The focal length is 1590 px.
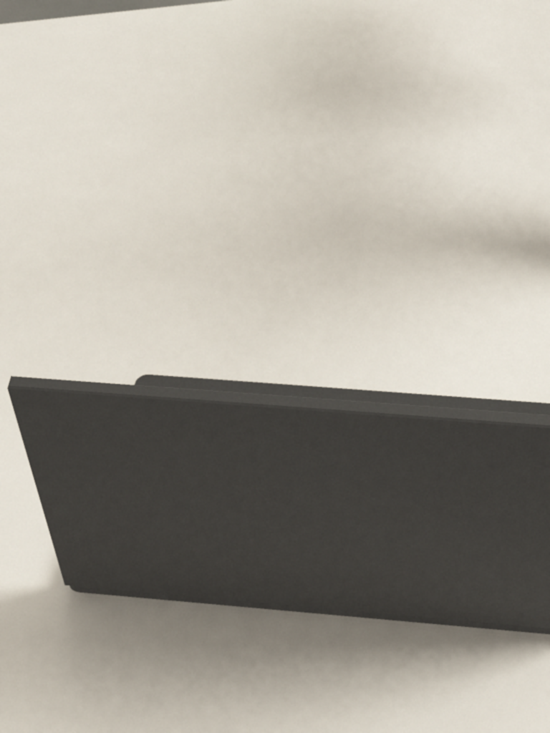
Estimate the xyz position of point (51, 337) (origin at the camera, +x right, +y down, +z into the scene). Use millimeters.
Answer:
(-165, -21, 1176)

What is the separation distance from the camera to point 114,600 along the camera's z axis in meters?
0.95

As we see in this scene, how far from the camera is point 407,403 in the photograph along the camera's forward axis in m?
1.08

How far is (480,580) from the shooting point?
2.911 feet

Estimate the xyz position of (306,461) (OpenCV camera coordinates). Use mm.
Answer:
(16, 49, 820)

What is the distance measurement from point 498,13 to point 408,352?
61.2 cm

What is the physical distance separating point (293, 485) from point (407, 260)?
451 millimetres

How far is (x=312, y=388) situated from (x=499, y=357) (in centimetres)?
14.5

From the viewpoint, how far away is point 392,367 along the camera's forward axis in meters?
1.14

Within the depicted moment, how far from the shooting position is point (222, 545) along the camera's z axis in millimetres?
894

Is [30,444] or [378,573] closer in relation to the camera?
[30,444]

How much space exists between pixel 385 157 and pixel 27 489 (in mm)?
512

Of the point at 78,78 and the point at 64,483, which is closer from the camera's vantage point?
the point at 64,483

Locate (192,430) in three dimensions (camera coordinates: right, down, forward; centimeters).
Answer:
(-4.2, 3.3, 81.2)

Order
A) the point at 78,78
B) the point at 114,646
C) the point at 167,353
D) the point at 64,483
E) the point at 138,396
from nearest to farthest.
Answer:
1. the point at 138,396
2. the point at 64,483
3. the point at 114,646
4. the point at 167,353
5. the point at 78,78

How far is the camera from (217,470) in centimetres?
83.7

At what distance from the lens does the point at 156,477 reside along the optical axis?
2.785 feet

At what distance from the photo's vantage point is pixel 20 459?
1061mm

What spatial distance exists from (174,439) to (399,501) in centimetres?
12.3

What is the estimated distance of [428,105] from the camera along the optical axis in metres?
1.47

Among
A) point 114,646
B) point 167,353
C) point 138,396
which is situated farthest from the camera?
point 167,353

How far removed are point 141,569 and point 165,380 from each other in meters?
0.21
